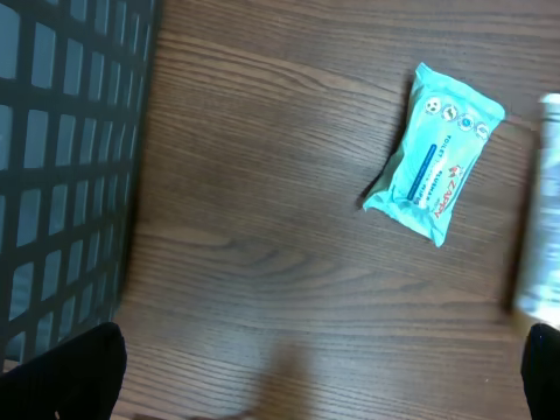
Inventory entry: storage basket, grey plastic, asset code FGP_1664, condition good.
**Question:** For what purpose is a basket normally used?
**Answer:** A basket is normally used for storing or carrying items.

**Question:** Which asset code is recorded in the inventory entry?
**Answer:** FGP_1664

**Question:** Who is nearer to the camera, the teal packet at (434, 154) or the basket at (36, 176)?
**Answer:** The basket.

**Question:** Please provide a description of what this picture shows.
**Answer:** The picture shows a wooden surface holding a small teal packet, part of a grey perforated plastic basket on the left, and a partly visible pale object on the right, with dark gripper tips at the lower corners.

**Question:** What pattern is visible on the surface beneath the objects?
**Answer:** A wood grain pattern

